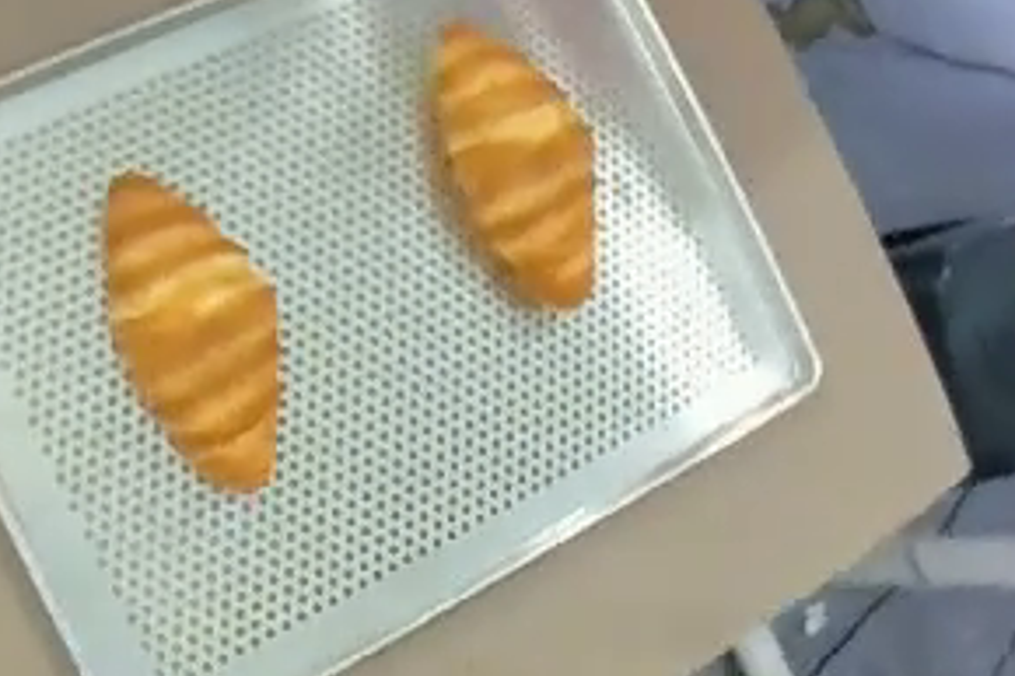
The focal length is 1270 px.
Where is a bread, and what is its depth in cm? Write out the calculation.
Location: (187, 299)
Edge pixels: (192, 208), (192, 467)
Apparent size = 467 - 208 = 259 px
Physical size: about 11.2 cm
Depth = focal length * physical size / apparent size = 1270 * 11.2 / 259 = 54.9 cm
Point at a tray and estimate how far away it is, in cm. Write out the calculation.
Location: (460, 425)
Edge pixels: (199, 6), (485, 587)
Apparent size = sqrt((485 - 199)^2 + (587 - 6)^2) = 648 px
Physical size: about 30.8 cm
Depth = focal length * physical size / apparent size = 1270 * 30.8 / 648 = 60.4 cm
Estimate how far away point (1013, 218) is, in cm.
129.0
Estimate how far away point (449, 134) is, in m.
0.589
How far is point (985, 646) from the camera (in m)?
1.692
